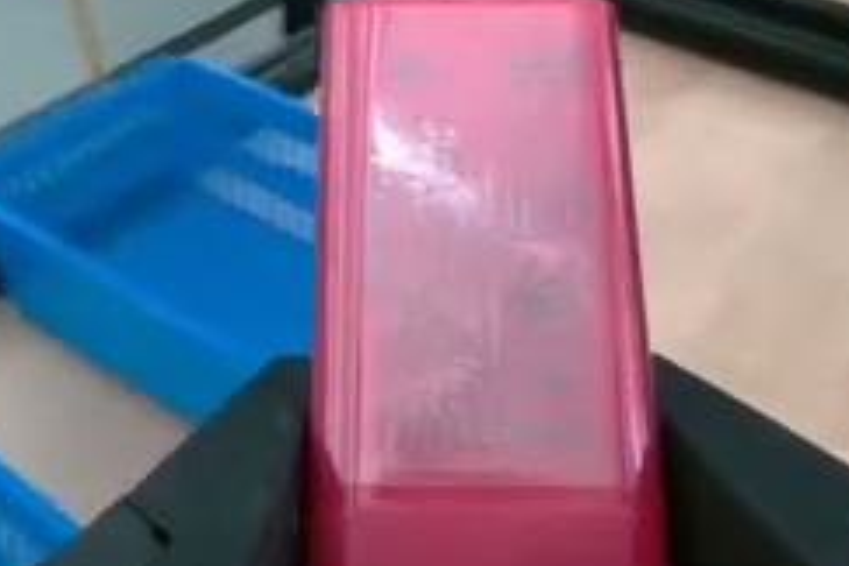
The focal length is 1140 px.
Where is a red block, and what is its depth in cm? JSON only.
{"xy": [487, 434], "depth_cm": 7.9}
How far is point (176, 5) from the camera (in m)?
2.45
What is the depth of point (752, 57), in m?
0.56
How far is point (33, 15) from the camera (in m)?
2.35
